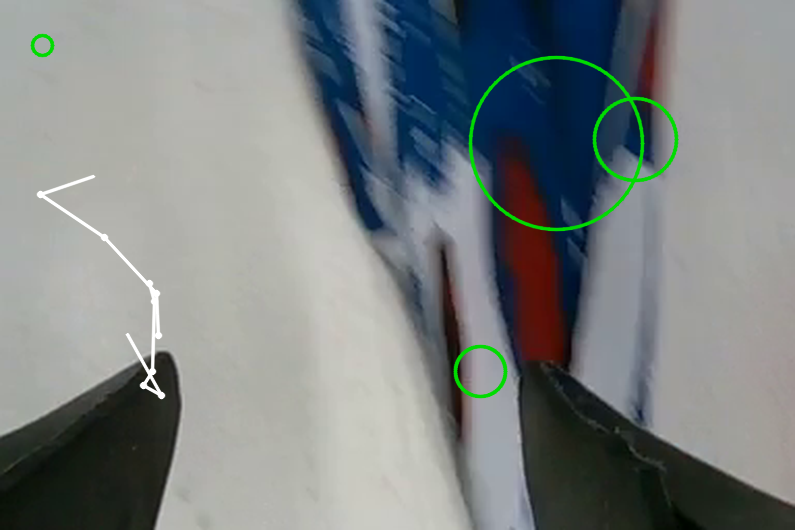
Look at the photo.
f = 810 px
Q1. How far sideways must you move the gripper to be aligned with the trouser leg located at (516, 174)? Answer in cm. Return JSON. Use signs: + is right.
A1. {"right_cm": 6.6}

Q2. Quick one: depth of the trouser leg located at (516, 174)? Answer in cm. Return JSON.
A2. {"answer_cm": 36.7}

